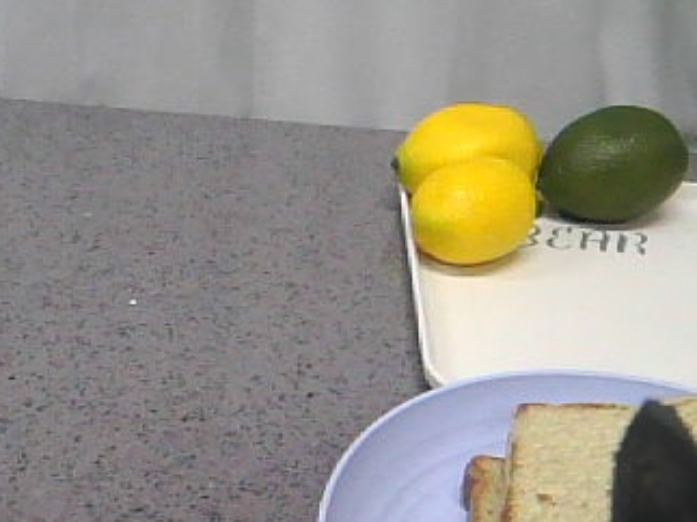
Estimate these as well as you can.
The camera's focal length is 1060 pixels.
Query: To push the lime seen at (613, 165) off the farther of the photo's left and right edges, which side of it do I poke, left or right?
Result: right
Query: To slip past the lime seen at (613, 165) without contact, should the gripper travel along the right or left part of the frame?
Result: left
